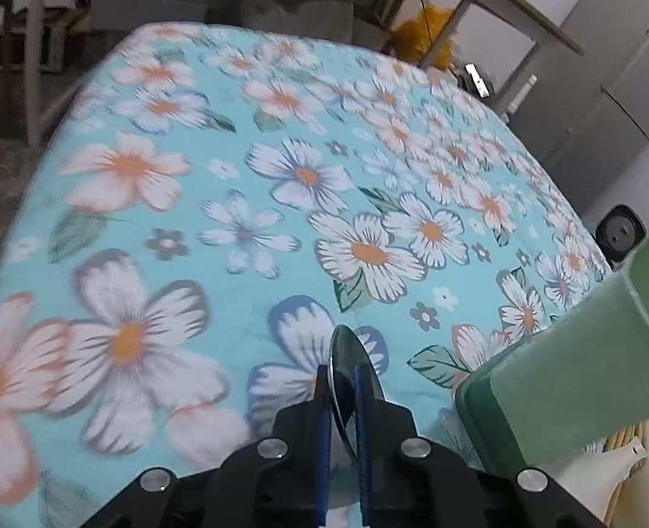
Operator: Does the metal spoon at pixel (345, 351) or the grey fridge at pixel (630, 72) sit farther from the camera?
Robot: the grey fridge
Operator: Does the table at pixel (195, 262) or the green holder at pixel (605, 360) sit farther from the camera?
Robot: the table
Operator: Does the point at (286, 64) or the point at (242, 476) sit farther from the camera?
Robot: the point at (286, 64)
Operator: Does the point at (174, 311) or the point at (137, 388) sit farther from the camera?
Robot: the point at (174, 311)
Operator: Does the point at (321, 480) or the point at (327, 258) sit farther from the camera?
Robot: the point at (327, 258)
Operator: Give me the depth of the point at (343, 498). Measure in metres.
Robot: ~0.118 m
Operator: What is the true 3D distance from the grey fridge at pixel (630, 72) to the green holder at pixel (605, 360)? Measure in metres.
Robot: ~2.009 m
